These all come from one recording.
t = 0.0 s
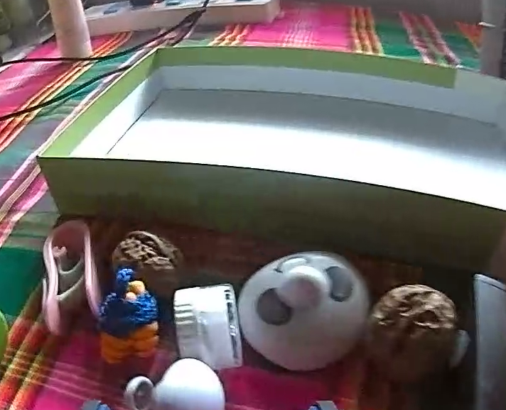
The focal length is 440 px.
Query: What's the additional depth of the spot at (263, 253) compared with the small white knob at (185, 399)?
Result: 7.1 cm.
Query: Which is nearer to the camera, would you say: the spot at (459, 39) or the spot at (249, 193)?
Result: The spot at (249, 193).
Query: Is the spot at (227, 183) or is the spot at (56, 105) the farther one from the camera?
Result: The spot at (56, 105).
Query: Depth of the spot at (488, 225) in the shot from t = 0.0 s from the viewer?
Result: 14.8 cm.
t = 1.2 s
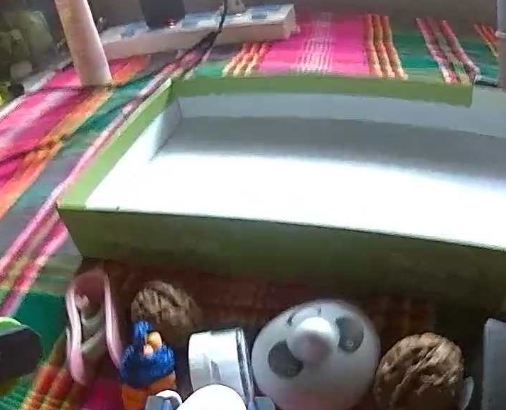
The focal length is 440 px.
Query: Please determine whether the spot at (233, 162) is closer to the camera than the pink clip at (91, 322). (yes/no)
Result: No.
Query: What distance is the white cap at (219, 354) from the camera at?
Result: 13.3 cm.
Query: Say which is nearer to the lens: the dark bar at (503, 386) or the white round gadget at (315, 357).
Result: The dark bar.
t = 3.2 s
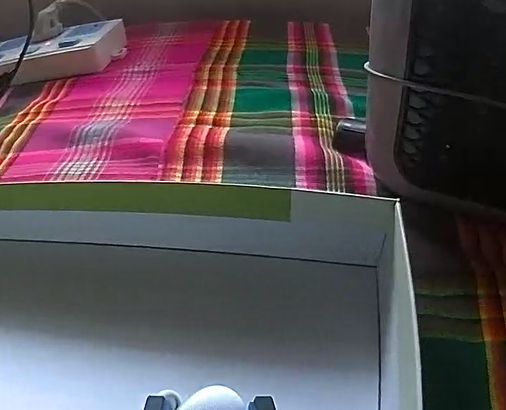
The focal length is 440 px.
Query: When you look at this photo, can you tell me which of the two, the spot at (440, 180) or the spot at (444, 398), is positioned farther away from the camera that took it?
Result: The spot at (440, 180).
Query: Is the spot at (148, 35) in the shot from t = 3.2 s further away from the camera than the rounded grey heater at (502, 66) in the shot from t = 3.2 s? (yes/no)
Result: Yes.
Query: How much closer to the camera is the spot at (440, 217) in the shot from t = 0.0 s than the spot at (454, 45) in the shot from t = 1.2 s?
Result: 26.7 cm.
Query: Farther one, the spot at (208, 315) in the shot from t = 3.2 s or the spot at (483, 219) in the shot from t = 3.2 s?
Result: The spot at (483, 219) in the shot from t = 3.2 s.
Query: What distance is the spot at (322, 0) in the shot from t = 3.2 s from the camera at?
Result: 45.9 cm.
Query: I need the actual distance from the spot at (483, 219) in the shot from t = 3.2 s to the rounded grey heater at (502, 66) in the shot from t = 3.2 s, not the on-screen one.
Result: 7.8 cm.
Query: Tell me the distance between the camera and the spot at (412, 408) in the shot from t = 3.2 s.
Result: 9.3 cm.
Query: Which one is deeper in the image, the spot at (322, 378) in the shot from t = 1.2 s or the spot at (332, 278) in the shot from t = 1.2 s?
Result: The spot at (332, 278) in the shot from t = 1.2 s.
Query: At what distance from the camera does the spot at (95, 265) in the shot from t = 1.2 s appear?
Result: 21.0 cm.
